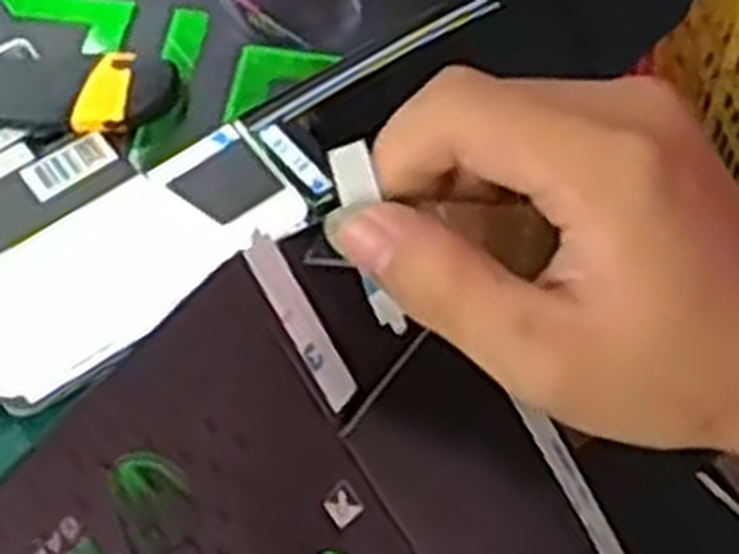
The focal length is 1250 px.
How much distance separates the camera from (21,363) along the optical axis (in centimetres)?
56.8

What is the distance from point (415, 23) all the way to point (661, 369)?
1.343 ft

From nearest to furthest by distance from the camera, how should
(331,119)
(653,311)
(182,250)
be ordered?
(653,311) → (182,250) → (331,119)

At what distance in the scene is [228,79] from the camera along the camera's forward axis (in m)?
0.641

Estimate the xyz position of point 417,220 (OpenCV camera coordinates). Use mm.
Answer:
(12, -14, 301)

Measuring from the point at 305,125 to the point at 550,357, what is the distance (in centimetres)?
36.1

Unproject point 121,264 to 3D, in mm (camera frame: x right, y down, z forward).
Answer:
(-110, -7, 589)

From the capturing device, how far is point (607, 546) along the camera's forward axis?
1.224 feet

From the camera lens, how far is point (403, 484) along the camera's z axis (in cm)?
32.0

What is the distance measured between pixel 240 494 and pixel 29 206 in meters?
0.362

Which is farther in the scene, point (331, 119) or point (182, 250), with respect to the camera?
point (331, 119)

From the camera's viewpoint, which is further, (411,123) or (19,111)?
(19,111)

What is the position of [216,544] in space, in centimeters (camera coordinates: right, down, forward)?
(-3.1, 5.5, 27.6)

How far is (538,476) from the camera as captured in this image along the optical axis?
0.359 meters

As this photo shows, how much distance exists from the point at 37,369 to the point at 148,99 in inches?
5.59

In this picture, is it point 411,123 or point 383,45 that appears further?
point 383,45

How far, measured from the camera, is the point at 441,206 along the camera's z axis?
32.4cm

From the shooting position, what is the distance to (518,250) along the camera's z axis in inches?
12.87

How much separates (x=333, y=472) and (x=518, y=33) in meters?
0.581

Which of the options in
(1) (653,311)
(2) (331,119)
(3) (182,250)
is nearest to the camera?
(1) (653,311)

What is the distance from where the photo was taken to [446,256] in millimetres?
299

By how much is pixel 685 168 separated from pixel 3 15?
46.9 cm

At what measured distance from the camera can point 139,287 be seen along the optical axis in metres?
0.580
